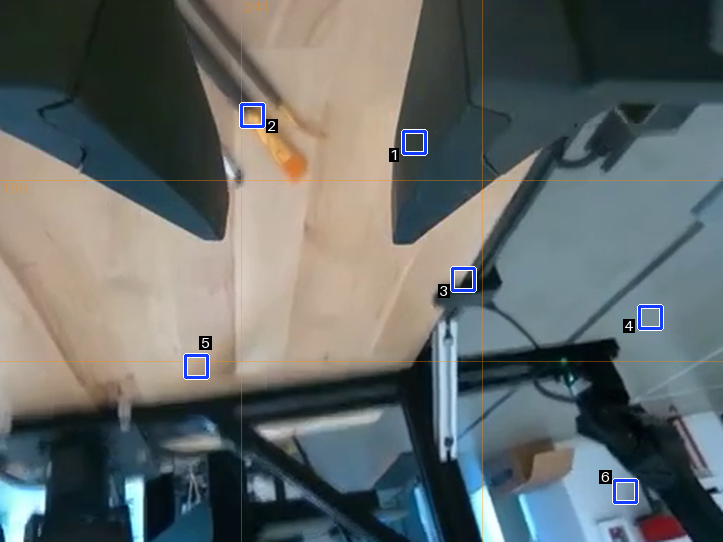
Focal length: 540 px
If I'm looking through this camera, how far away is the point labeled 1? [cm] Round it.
Estimated at 8 centimetres.
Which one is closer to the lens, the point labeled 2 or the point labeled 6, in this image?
Closer: the point labeled 2
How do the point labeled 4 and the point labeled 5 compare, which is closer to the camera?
I'd say the point labeled 5.
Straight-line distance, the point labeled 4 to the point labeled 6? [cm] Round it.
My estimate is 260 centimetres.
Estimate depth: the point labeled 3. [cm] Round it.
About 48 centimetres.
